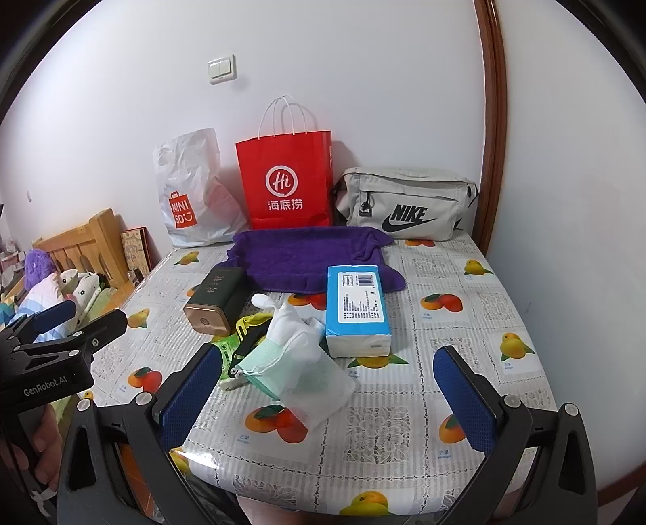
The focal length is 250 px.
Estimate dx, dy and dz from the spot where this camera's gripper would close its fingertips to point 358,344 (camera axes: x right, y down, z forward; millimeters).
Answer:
(40, 59, 203)

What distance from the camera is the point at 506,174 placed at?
558 mm

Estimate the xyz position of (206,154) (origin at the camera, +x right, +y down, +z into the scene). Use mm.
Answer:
(-305, -299, 516)

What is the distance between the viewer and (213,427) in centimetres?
25.9

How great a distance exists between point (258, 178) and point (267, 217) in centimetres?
11.2

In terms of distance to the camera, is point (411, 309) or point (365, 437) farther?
point (411, 309)

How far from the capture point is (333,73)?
52.1 centimetres

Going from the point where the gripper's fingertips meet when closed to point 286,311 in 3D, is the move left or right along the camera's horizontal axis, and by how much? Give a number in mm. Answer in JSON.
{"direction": "left", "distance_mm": 54}

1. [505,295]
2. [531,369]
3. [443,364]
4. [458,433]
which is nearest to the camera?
[443,364]

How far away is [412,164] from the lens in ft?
2.16

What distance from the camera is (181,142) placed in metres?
0.47

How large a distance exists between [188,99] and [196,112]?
0.06 meters

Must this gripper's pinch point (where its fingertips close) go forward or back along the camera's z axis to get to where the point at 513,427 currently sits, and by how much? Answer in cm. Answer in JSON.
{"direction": "back", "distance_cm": 8.0}

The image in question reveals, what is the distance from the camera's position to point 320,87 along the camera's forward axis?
548 mm

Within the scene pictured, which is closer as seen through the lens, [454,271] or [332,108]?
[454,271]

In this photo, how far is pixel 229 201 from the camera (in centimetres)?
63.0

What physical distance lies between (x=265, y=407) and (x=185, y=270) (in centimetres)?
44.1

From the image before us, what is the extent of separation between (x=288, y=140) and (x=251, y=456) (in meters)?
0.62

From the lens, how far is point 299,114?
1.961 ft

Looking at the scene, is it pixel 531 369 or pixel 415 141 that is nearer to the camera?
pixel 531 369

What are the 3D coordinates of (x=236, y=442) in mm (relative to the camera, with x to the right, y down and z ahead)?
(-115, 210, 244)

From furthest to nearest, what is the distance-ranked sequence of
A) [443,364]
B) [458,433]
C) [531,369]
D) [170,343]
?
[170,343], [531,369], [458,433], [443,364]

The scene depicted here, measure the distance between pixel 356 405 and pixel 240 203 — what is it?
0.67m

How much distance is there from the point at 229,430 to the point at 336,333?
197 mm

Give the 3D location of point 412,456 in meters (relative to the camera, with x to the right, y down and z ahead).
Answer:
(0.099, 0.214, 0.223)

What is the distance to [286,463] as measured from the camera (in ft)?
0.74

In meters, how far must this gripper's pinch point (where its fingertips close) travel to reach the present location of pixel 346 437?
0.20
